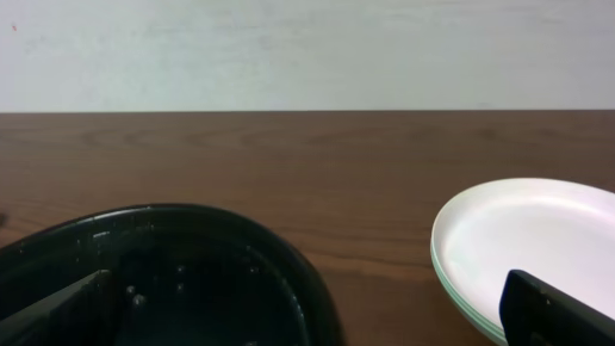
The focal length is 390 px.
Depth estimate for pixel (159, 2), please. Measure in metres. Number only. 0.590
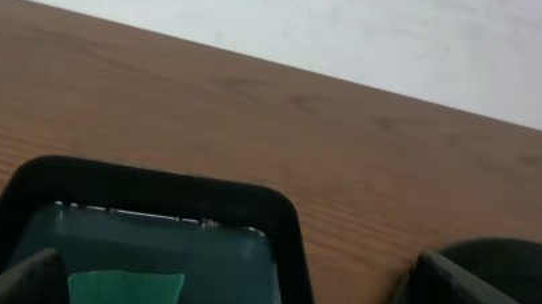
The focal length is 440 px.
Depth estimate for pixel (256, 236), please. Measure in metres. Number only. 0.330
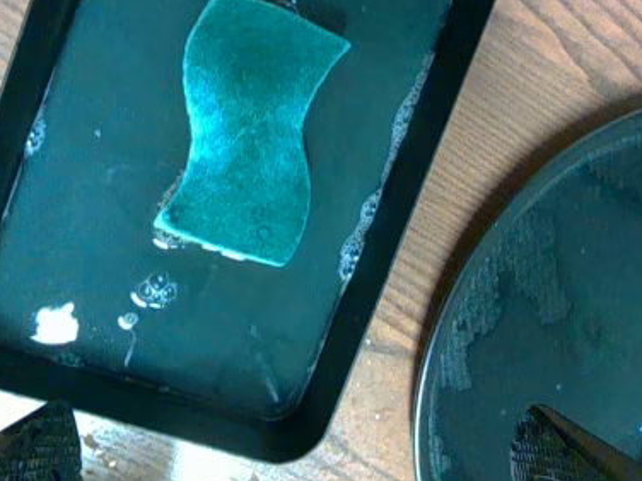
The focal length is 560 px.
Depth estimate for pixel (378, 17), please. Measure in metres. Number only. 0.286
